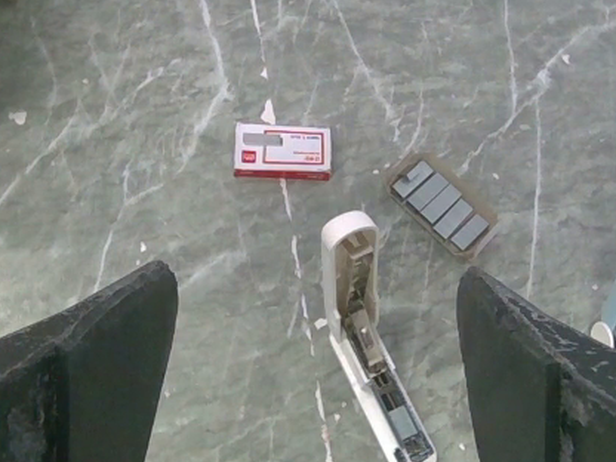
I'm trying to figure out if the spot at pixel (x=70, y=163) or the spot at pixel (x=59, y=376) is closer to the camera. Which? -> The spot at pixel (x=59, y=376).
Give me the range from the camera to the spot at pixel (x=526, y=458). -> 9.5 cm.
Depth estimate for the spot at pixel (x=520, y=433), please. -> 9.8 cm.
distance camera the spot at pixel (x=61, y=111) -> 46.8 cm.
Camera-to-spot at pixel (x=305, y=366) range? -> 41.5 cm.
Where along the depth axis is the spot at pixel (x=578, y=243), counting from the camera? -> 46.7 cm.
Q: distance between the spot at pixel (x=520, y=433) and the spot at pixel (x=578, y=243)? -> 40.6 cm.
